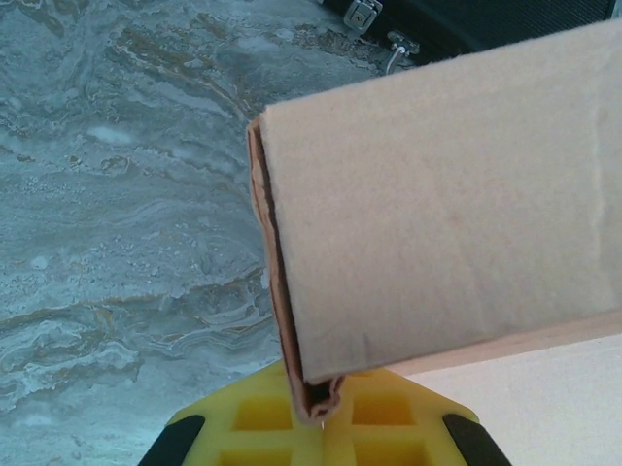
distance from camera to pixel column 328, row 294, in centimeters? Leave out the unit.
4.8
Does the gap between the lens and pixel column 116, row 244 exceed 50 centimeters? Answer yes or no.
no
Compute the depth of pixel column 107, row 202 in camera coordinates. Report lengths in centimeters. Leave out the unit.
30.7
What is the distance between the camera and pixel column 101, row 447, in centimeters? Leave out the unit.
28.6
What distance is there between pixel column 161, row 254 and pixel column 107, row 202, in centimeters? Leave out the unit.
6.0
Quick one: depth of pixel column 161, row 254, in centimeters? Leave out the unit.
31.4
